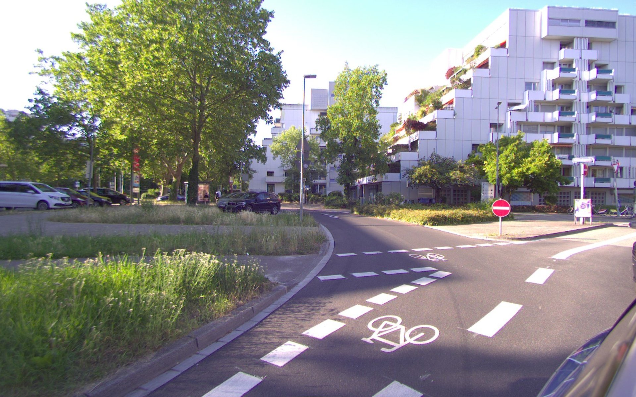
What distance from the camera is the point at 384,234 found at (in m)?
11.9

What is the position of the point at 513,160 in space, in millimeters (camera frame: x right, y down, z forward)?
(20932, -3477, 34429)

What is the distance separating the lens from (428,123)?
4366 cm

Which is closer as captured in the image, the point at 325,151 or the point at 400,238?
the point at 400,238

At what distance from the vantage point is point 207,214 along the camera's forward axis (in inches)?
599

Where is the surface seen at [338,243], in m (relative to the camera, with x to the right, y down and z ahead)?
(0.72, 1.39, 9.66)

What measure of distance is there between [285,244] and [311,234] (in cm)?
116

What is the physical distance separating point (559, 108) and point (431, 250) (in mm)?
46076

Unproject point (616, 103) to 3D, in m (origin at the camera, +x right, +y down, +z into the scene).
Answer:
(41.30, -11.96, 44.91)

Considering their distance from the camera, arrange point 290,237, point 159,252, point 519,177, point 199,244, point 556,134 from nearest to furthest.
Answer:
1. point 159,252
2. point 199,244
3. point 290,237
4. point 519,177
5. point 556,134

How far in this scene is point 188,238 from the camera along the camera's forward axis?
8135 mm

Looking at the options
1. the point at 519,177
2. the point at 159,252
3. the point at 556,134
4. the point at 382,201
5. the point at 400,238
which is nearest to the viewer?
the point at 159,252

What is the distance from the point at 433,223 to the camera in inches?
619

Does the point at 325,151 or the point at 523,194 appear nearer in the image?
the point at 325,151

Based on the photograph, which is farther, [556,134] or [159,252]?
[556,134]

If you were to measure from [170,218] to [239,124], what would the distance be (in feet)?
39.7

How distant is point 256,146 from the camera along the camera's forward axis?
191ft

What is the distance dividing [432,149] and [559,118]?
17088mm

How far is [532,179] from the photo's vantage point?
3724 centimetres

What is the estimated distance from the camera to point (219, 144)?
1099 inches

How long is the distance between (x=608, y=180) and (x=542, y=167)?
19285mm

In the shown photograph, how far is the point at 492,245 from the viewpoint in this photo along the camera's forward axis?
30.2ft

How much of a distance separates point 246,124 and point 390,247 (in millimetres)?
19030
